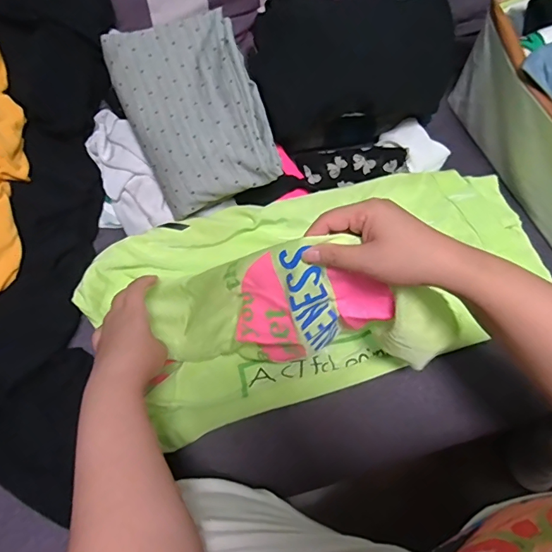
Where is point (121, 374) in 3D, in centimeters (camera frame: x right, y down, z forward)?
(-14.0, 9.0, 39.0)

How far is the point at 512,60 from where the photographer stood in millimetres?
627

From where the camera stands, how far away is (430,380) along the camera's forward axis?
0.559m

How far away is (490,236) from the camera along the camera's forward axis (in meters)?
0.659

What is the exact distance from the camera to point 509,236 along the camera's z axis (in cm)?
66.5

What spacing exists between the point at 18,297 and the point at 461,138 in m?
0.760

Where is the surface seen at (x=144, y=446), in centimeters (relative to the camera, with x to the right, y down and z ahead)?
(-10.7, 13.8, 34.8)

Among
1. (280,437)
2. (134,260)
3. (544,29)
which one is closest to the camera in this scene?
(280,437)

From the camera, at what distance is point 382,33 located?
2.161ft

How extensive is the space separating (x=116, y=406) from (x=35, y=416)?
0.643ft

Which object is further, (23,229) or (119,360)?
(23,229)

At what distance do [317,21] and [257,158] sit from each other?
10.43 inches

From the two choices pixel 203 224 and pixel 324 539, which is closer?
pixel 324 539

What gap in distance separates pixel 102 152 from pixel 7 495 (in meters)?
0.461

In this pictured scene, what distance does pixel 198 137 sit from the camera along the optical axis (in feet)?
1.847

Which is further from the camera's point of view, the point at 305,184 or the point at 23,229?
the point at 305,184

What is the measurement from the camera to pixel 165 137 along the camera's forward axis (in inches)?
22.49

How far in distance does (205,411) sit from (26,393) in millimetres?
210

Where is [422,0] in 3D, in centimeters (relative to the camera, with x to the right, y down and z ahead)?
(21.1, -39.8, 64.3)

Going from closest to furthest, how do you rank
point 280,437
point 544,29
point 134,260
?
1. point 280,437
2. point 134,260
3. point 544,29

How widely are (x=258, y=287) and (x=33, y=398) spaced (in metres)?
0.300

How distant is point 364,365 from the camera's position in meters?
0.557

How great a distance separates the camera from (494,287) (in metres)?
0.359
